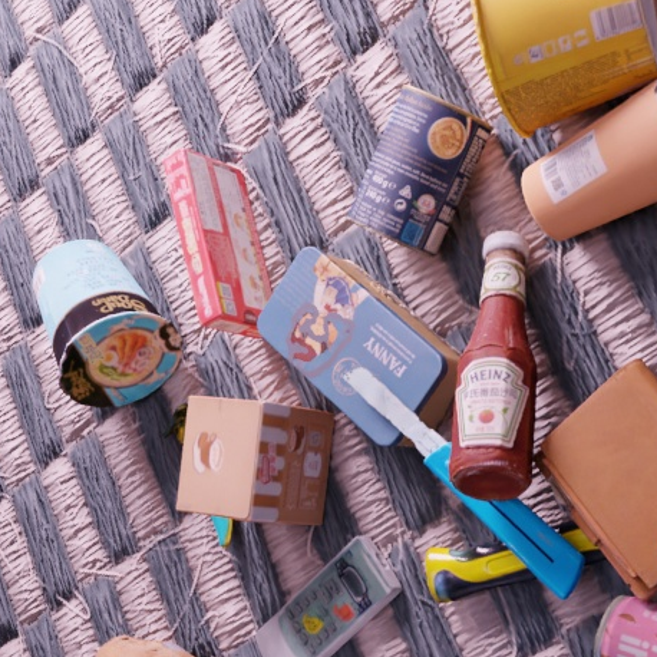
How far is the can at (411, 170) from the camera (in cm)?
100.0
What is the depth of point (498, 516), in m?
0.94
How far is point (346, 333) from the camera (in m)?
0.99
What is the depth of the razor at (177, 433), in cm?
111.4
